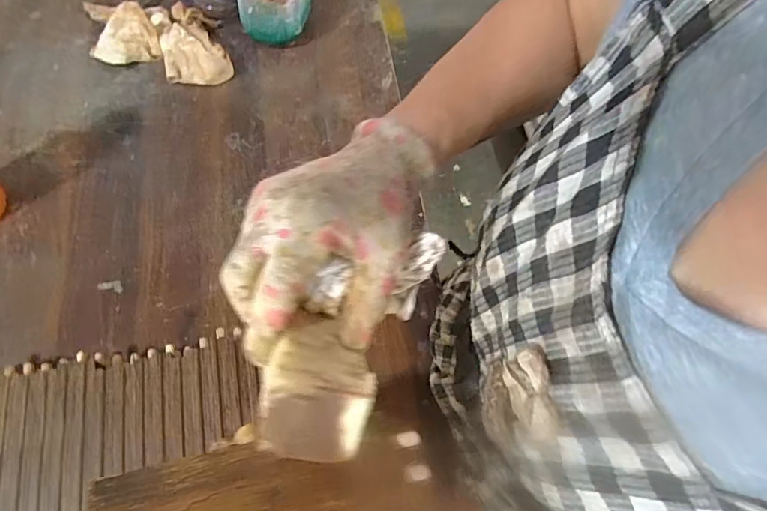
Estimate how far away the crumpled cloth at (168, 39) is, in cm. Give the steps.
Opposite edges: (90, 55), (231, 59)
Actual size: about 17.2 cm
Apparent size = sqrt((231 - 90)^2 + (59 - 55)^2) = 141 px
Focal length: about 480 px
Distance = focal length * actual size / apparent size = 480 * 17.2 / 141 = 58.6 cm
